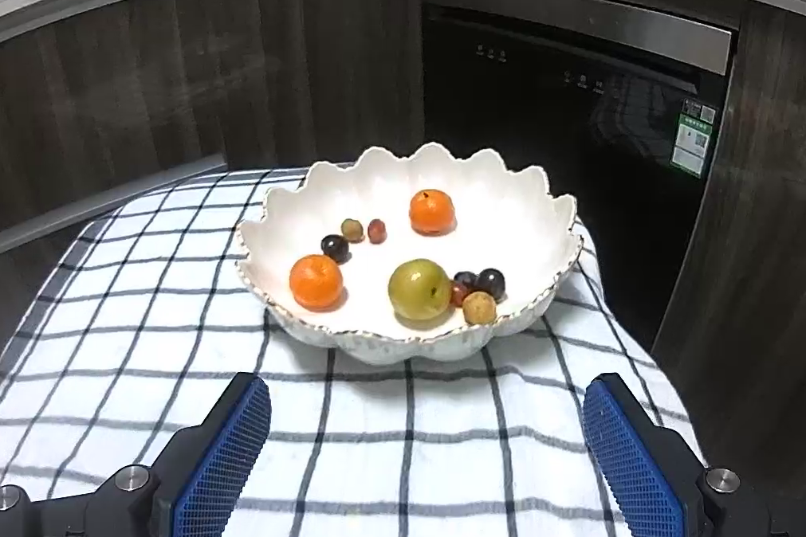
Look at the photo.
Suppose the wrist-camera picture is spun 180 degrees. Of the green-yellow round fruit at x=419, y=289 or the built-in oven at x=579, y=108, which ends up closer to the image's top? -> The green-yellow round fruit.
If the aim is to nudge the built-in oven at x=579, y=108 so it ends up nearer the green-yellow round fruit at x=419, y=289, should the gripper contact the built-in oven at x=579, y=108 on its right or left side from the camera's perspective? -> Right.
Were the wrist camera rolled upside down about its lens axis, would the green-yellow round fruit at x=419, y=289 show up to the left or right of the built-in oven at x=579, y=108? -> Right.
